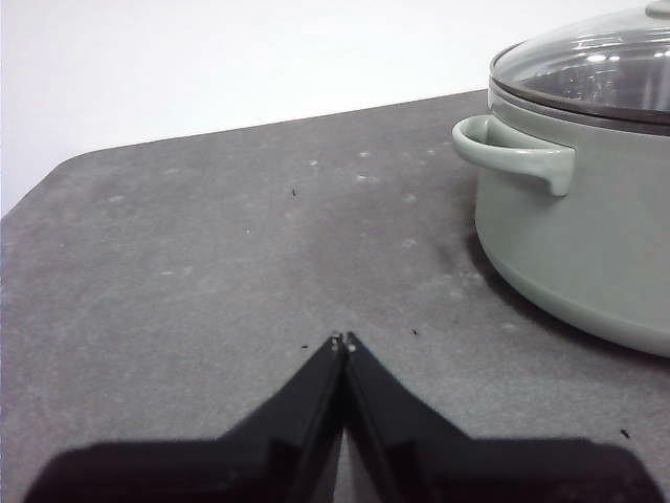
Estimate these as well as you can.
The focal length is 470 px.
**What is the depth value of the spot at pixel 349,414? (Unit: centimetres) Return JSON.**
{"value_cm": 10.9}

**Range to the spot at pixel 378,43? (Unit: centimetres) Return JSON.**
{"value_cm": 73.0}

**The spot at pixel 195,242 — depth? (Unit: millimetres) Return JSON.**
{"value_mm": 453}

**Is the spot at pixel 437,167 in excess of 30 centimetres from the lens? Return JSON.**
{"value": true}

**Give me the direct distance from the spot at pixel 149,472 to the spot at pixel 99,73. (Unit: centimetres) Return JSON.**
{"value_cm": 78.7}

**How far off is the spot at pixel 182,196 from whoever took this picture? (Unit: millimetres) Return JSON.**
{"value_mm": 557}

